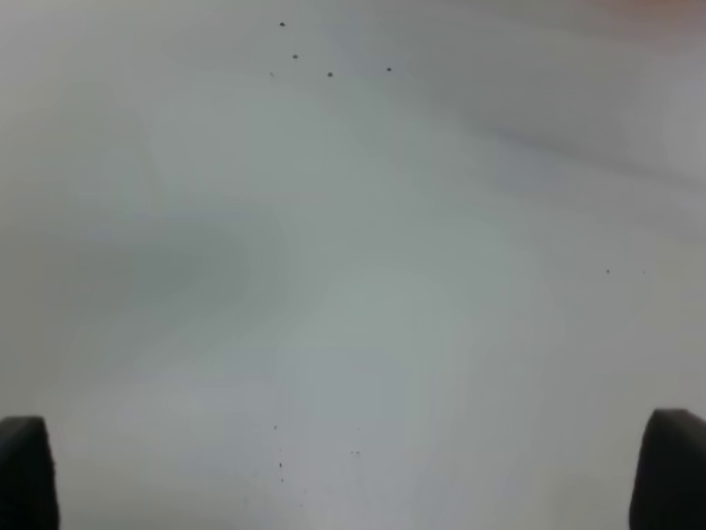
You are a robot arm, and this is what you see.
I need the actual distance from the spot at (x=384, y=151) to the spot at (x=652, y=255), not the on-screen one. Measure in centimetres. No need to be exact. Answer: ~15 centimetres
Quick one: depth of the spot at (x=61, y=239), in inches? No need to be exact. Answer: ~17 inches
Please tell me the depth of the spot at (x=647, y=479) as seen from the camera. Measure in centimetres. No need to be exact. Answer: ~11 centimetres
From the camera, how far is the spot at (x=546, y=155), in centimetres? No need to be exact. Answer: ~48 centimetres
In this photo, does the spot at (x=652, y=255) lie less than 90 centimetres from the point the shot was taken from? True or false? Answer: True
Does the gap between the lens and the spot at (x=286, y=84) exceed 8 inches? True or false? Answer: True
